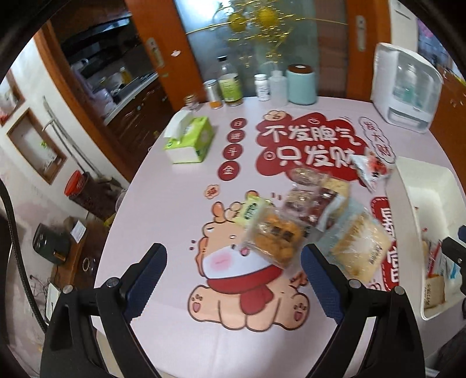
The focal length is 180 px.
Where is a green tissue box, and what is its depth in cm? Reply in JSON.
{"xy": [191, 149], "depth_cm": 42.7}
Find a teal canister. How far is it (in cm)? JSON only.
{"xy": [301, 75], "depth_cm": 44.5}
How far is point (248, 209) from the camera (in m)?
0.340
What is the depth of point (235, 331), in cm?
23.2
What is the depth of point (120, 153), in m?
1.111
